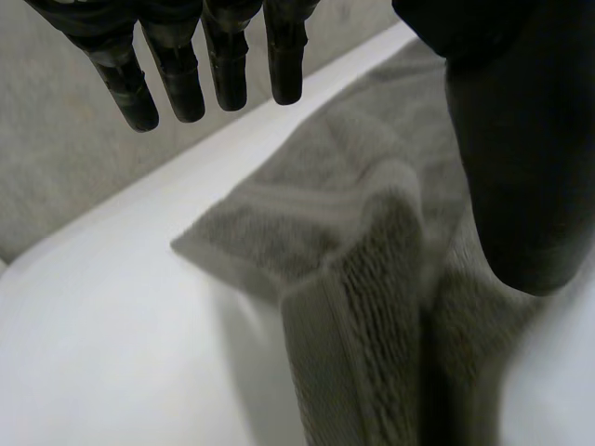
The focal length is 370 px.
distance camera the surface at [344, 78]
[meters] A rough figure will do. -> 0.62 meters, roughly.
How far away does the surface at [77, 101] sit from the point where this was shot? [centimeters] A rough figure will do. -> 59 centimeters.
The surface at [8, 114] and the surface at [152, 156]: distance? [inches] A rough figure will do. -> Roughly 9 inches.
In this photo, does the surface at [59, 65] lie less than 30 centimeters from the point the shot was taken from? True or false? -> False.
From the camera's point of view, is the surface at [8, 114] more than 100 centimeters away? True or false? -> False.
